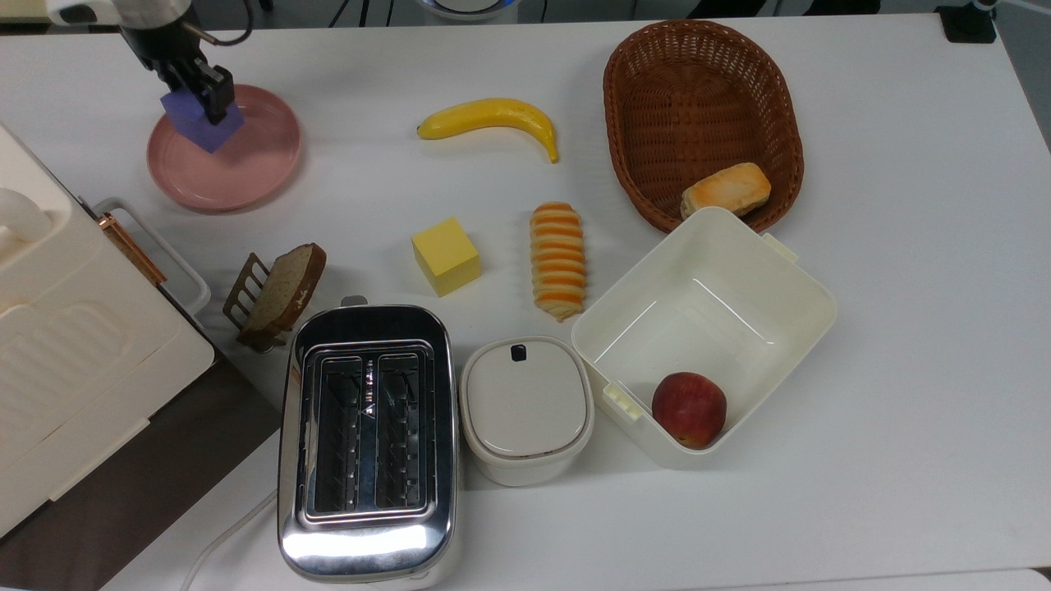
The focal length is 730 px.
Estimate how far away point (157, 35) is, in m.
0.729
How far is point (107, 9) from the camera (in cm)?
68.6
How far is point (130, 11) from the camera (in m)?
0.688
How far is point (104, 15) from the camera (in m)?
0.693
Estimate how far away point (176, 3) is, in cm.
70.7
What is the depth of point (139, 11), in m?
0.691
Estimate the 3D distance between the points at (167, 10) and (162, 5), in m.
0.008
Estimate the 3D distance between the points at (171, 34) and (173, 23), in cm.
1.2
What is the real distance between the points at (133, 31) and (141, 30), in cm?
0.8
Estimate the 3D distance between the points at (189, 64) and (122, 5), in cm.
10.3
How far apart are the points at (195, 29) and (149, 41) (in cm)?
4.9
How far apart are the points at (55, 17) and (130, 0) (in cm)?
8.0
